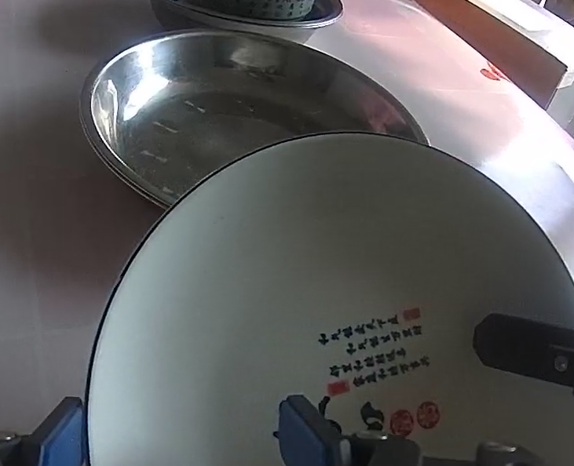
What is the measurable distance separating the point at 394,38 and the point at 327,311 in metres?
0.423

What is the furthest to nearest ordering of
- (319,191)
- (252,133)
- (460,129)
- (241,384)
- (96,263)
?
(460,129) > (252,133) > (96,263) > (319,191) > (241,384)

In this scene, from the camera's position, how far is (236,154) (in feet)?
1.095

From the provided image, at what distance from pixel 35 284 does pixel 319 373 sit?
0.130 metres

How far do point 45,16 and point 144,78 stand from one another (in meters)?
0.160

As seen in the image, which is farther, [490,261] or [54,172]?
[54,172]

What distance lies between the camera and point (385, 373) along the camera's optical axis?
0.194 meters

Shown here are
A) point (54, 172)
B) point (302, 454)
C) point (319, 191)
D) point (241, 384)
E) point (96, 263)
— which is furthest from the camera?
point (54, 172)

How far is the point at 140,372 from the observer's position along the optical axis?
0.155 meters

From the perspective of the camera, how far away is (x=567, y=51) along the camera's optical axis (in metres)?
0.987

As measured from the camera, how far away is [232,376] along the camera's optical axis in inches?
6.80

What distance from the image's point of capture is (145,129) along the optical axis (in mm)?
316

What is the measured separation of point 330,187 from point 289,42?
208 mm

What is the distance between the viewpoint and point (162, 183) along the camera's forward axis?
11.56 inches

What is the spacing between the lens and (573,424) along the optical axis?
0.563 feet

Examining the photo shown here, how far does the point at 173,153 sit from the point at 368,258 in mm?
154

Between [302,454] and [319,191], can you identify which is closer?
[302,454]

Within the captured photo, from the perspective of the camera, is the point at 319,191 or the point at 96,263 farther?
the point at 96,263

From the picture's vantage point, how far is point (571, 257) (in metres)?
0.365

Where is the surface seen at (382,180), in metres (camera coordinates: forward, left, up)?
(0.202, -0.034, 0.018)

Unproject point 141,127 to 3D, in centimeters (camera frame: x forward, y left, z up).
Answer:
(31.5, 7.9, 6.0)

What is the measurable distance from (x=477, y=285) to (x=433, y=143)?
232mm

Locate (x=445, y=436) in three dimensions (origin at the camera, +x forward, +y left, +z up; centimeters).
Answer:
(18.6, -5.6, -6.7)
